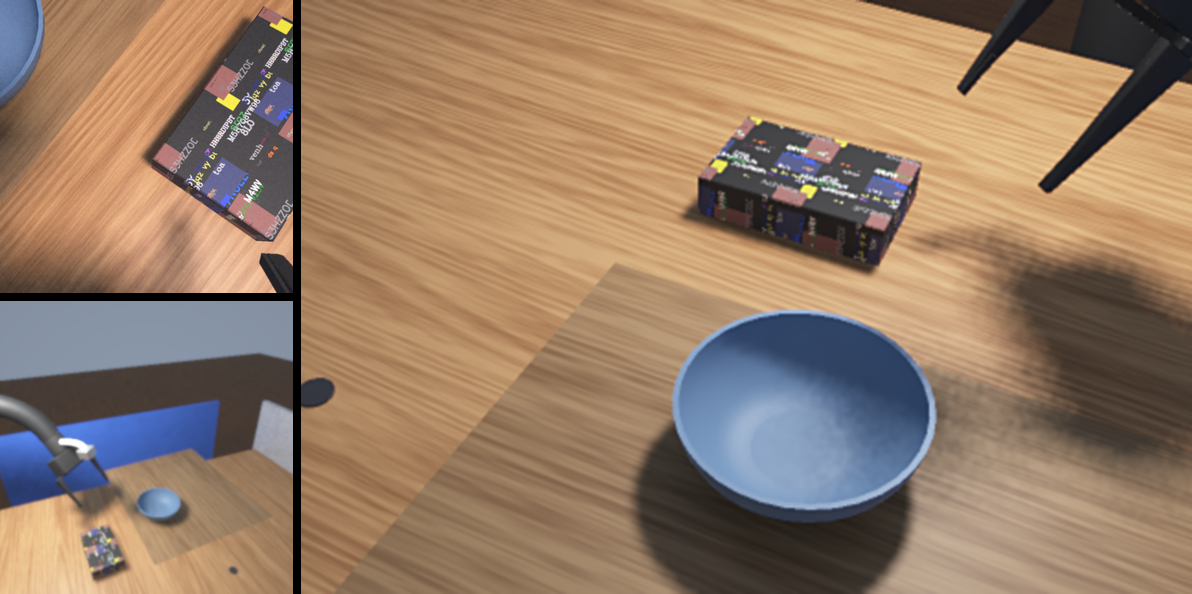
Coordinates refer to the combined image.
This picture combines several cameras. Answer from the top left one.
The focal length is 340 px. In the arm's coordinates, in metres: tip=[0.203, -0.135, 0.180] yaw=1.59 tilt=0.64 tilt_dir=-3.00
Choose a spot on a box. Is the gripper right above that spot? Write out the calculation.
Box: pixel (264, 124)
Spot straight below the gripper: (123, 245)
Gap right in the image ≈ 0.086 m
Gap up in the image ≈ 0.073 m
Image right, in the arm's axes = (cos(yaw), sin(yaw)) = (cos(1.59), sin(1.59)) = (-0.019, 1.000)
Image up, in the arm's axes = (-sin(yaw), cos(yaw)) = (-1.000, -0.019)
Move = gap right × image right + gap up × image up = 0.086 × (-0.019, 1.000) + 0.073 × (-1.000, -0.019) = (-0.075, 0.085) m
Target = tip + move = (0.203, -0.135) + (-0.075, 0.085) = (0.128, -0.050) m
Distance to move = √((-0.075)² + 0.085²) = 0.113 m
Lined up (within 0.02 m)? 0.113 ≥ 0.02, so no
